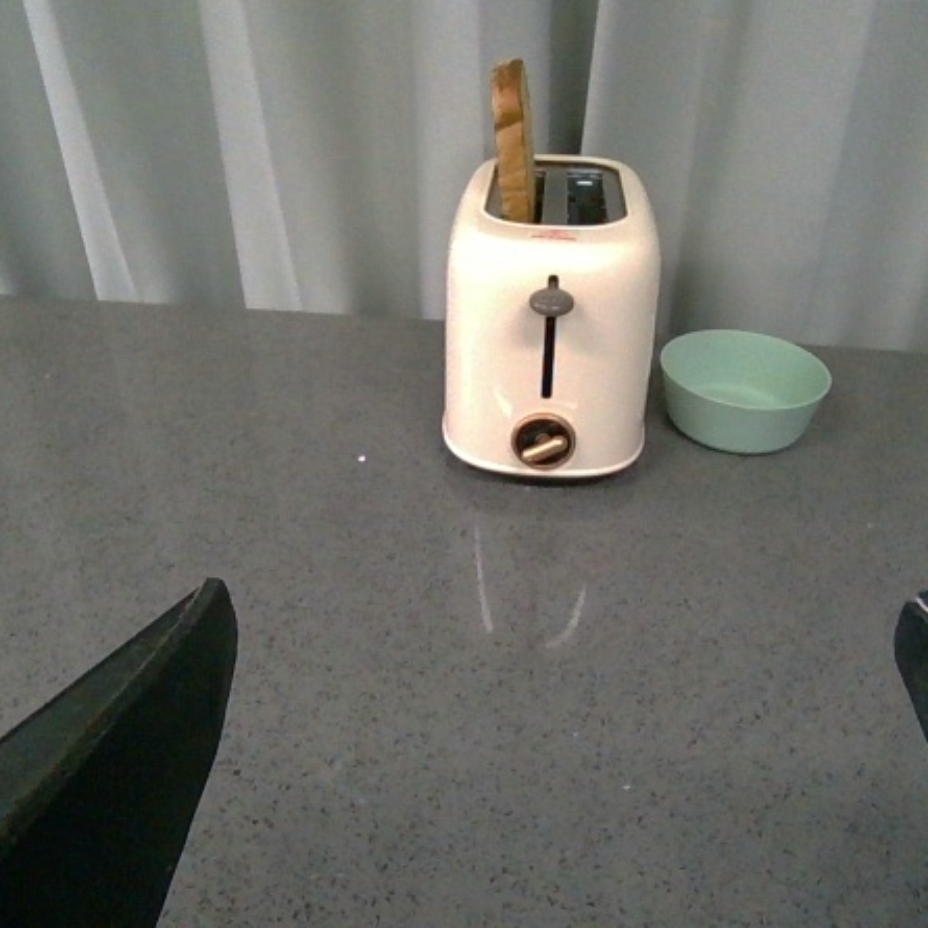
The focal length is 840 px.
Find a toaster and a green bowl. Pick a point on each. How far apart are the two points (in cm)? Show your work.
Toaster: at (553, 297), depth ≈ 45.0 cm
Green bowl: at (758, 416), depth ≈ 55.3 cm
Offset across the image ≈ 15.7 cm
Depth offset = 55.3 - 45.0 = 10.3 cm
Straight-line distance = √(offset across the image² + depth offset²) = √(15.7² + 10.3²) = 18.8 cm
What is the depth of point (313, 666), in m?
0.41
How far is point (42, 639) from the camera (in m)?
0.43
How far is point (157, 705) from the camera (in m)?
0.08
